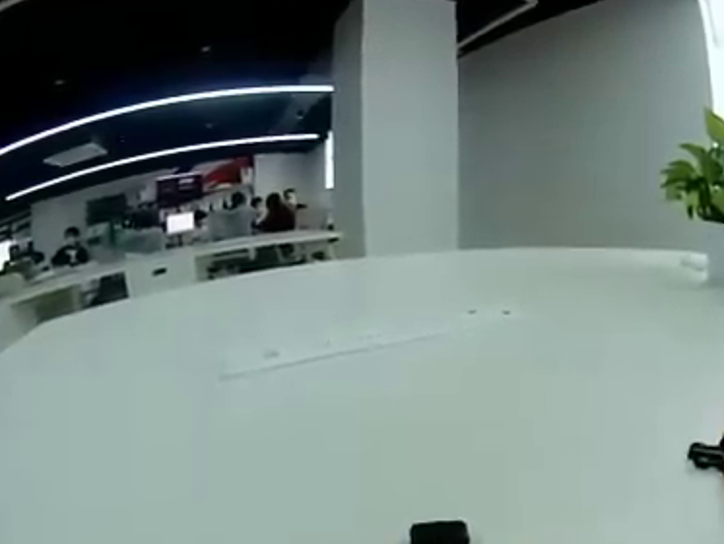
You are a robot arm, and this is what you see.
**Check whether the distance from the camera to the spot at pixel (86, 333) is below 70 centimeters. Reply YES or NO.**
YES

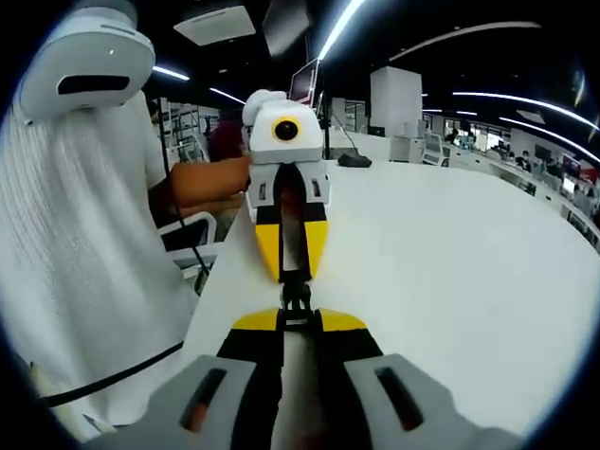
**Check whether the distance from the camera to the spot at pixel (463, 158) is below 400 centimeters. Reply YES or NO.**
YES

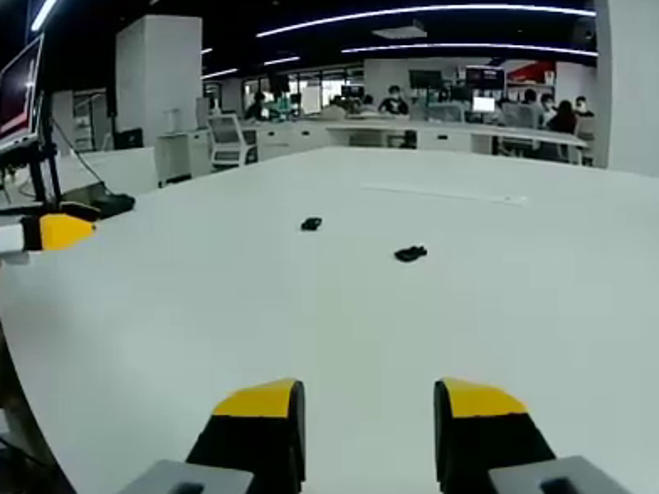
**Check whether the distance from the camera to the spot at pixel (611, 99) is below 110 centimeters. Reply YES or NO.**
NO

